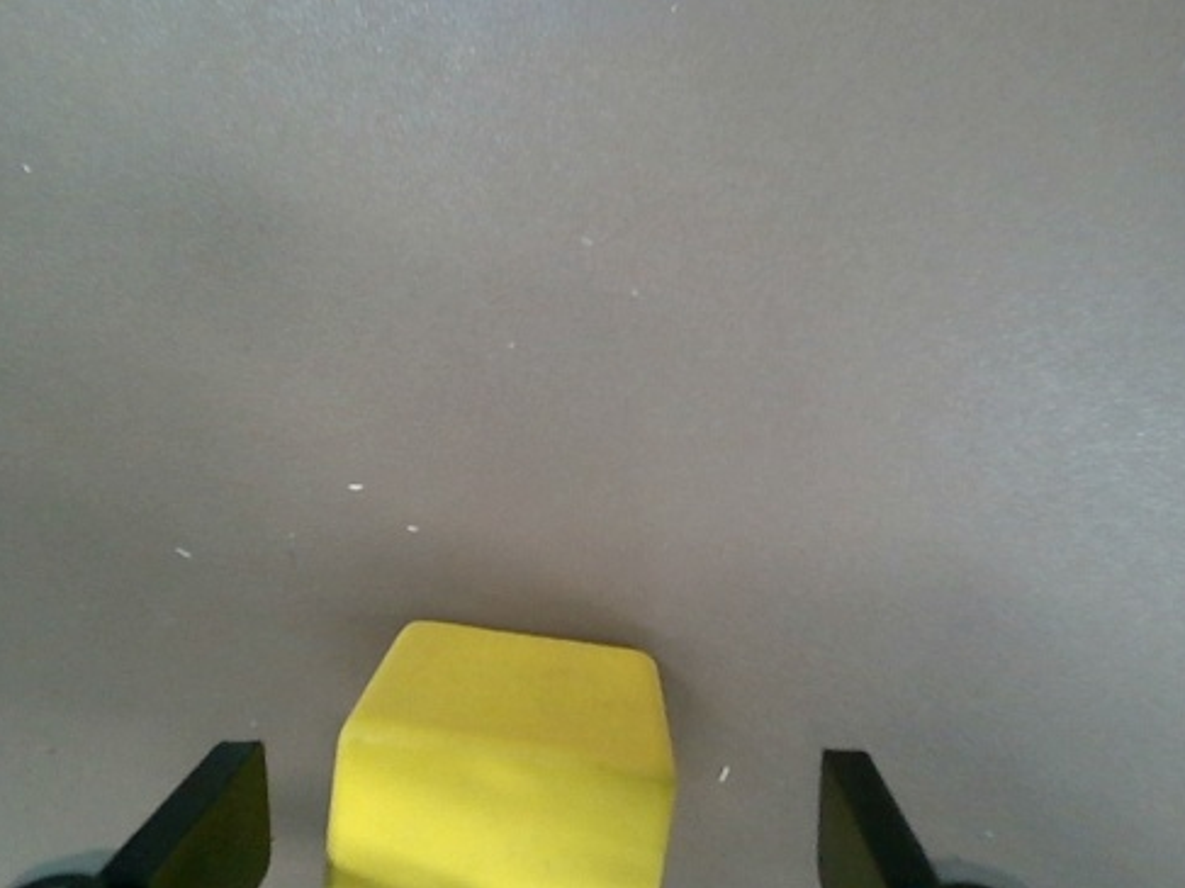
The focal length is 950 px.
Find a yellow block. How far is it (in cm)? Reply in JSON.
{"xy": [502, 784], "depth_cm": 13.3}
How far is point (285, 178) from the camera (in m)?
0.169
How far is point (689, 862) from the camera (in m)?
0.187
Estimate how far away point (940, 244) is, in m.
0.173
